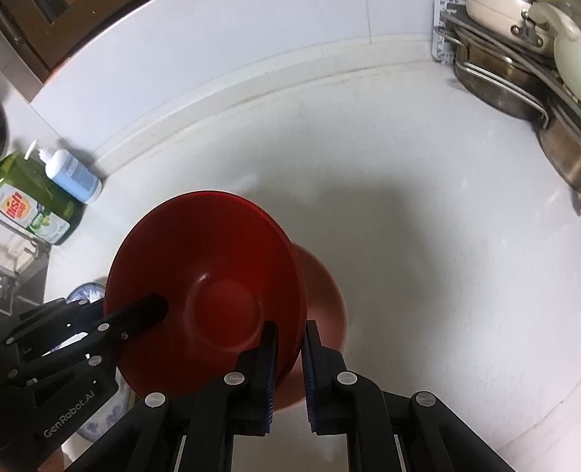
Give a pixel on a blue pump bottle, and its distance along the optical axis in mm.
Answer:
[73,174], 339 mm

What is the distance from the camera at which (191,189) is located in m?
0.336

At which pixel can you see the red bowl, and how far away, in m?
(208, 276), 0.169 m

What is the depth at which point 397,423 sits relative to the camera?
0.192 feet

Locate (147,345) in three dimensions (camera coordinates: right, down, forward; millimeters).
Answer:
(-89, 67, 134)

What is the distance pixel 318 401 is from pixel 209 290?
4.76 inches

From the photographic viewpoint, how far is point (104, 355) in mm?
89

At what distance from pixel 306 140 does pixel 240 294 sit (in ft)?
0.777

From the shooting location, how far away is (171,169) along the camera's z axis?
1.213 ft

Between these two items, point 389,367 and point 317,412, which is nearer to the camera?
point 317,412

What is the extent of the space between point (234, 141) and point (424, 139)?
10.39 inches

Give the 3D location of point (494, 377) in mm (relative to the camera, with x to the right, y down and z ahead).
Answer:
(188, 123, 155)

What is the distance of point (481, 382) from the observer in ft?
0.517

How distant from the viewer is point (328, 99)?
1.190 ft

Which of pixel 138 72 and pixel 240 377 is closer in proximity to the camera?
pixel 240 377

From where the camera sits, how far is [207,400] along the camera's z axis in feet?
0.203

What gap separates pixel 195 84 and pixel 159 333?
15.49 inches

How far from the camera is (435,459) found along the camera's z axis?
1.46 inches

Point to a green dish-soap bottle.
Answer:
[31, 204]

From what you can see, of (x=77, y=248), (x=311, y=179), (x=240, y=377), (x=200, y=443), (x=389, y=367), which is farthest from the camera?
(x=77, y=248)
